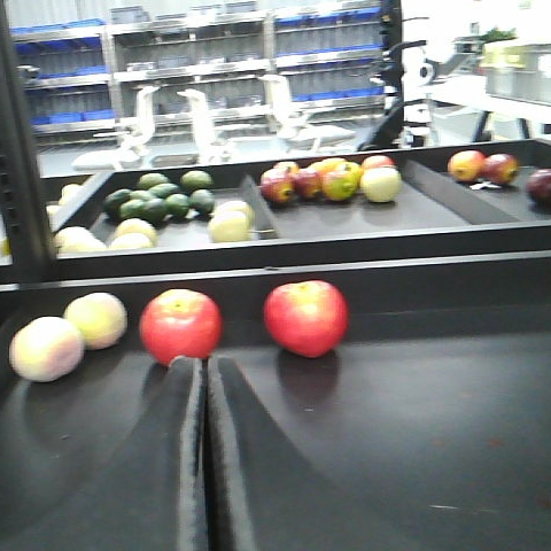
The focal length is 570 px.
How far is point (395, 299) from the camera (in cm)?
77.1
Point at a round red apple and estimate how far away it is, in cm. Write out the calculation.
Location: (545, 184)
Edges: (546, 169), (546, 206)
Size in the image = 206 − 169 = 37 px
Real size ≈ 7.3 cm
Distance = focal length × real size / size in the image = 570 × 7.3 / 37 = 112.5 cm
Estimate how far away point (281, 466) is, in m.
0.078
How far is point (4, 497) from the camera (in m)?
0.522
